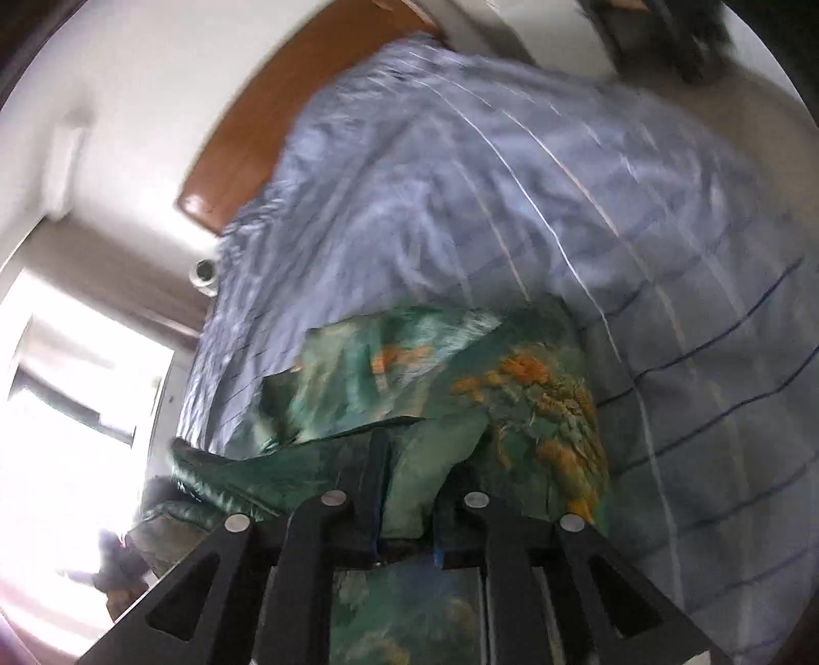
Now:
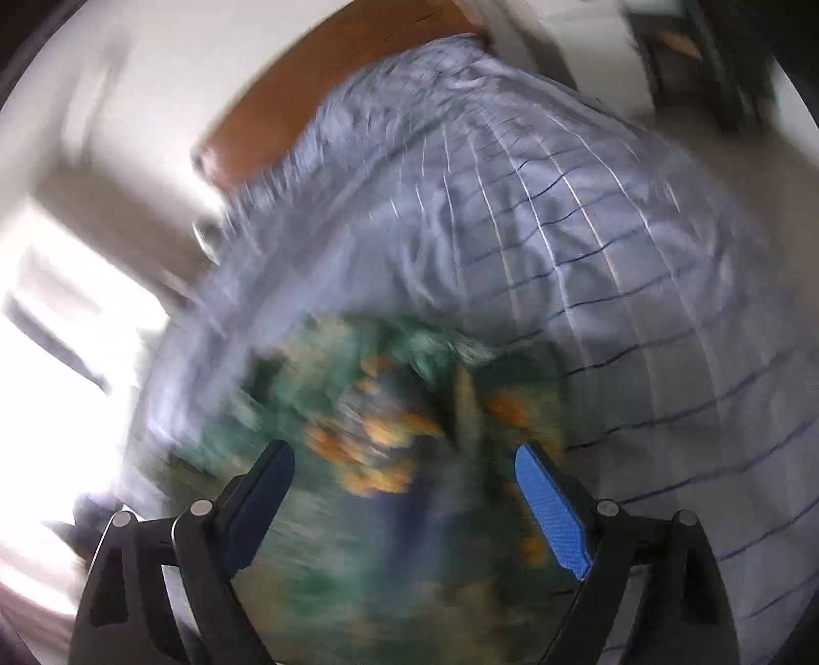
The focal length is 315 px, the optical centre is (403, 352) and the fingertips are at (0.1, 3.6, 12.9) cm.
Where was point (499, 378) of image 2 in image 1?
[510, 338]
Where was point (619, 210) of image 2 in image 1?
[599, 161]
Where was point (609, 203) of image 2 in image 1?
[588, 157]
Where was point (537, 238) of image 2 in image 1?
[524, 204]
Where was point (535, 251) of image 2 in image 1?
[525, 216]
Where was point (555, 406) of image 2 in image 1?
[575, 357]
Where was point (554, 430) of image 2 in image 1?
[579, 383]
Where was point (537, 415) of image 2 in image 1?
[558, 367]
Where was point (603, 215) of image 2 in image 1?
[585, 169]
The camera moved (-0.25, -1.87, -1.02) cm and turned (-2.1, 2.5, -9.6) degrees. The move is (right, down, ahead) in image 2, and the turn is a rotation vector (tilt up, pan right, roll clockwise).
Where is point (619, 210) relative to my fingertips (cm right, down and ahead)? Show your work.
Match in image 1: (599, 161)
Lens distortion: too large to triangulate
Estimated depth ≈ 20.5 cm
Right of the camera ≈ 18.7 cm
Down from the camera ≈ -12.3 cm
Offset = (right, down, depth) - fingertips = (18.7, -12.3, 20.5) - (0.1, 3.6, 12.9) = (18.6, -15.9, 7.6) cm
Would closing now pinch that exact spot? no
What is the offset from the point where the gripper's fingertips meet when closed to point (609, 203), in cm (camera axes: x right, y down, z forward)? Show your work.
Match in image 1: (588, 157)
Lens distortion: too large to triangulate
Estimated depth ≈ 21.3 cm
Right of the camera ≈ 18.3 cm
Down from the camera ≈ -13.3 cm
Offset = (right, down, depth) - fingertips = (18.3, -13.3, 21.3) - (0.1, 3.6, 12.9) = (18.2, -16.9, 8.4) cm
Would closing now pinch that exact spot? no
